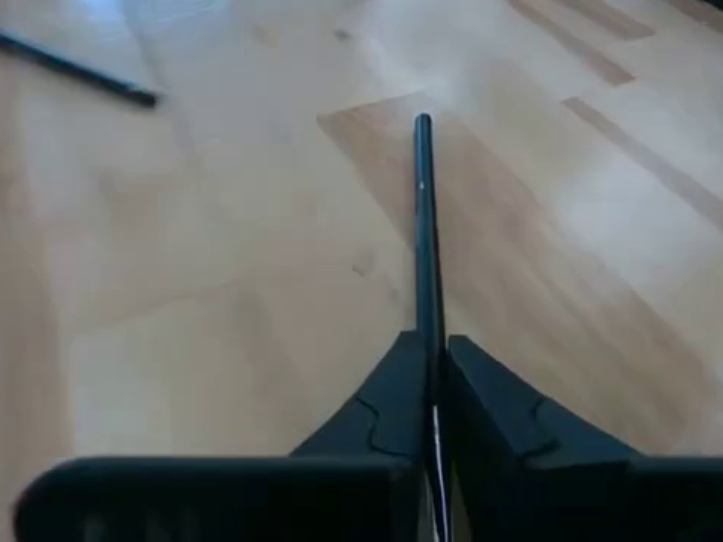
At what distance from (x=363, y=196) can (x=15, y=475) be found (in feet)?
0.317

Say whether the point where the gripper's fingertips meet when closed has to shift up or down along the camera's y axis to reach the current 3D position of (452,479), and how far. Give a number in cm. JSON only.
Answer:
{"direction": "down", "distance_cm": 1.9}

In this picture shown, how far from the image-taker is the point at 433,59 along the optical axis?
17.9 centimetres

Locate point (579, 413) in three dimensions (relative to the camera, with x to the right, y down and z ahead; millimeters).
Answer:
(46, 30, 100)

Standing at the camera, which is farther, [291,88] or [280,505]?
[291,88]

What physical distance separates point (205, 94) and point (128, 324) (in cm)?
8.6

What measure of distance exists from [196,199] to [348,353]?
0.061 meters

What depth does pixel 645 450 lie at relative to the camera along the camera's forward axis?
3.76 inches

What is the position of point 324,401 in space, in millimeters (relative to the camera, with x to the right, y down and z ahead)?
(-7, 27, 101)

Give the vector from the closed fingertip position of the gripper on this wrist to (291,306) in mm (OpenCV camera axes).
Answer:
(-33, -12, 6)

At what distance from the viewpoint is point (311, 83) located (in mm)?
167

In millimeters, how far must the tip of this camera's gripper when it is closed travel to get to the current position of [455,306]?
15

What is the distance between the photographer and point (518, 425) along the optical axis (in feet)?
0.214

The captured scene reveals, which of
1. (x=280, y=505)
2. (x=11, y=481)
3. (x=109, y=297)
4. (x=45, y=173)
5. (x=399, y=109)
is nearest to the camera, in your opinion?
(x=280, y=505)

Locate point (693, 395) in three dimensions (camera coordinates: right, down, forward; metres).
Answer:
(0.074, 0.028, 0.103)

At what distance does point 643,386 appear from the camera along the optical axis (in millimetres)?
104

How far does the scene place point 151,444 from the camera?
0.311ft

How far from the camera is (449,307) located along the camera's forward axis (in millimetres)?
115

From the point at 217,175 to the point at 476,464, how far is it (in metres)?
0.103

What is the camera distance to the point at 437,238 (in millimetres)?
128

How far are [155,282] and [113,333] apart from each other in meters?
0.015

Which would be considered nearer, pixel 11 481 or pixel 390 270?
pixel 11 481

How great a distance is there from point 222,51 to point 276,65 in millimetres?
21

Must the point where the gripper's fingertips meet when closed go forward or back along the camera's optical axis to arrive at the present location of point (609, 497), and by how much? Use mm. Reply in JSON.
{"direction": "back", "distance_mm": 69}

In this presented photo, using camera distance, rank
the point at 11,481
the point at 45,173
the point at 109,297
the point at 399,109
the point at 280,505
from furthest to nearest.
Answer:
the point at 399,109 → the point at 45,173 → the point at 109,297 → the point at 11,481 → the point at 280,505

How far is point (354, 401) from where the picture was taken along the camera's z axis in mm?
74

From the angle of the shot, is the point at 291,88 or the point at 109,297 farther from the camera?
the point at 291,88
